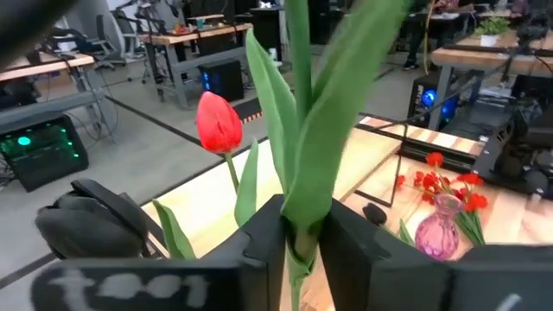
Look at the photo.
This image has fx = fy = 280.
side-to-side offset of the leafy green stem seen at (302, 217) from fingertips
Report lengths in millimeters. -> 2 mm to the left
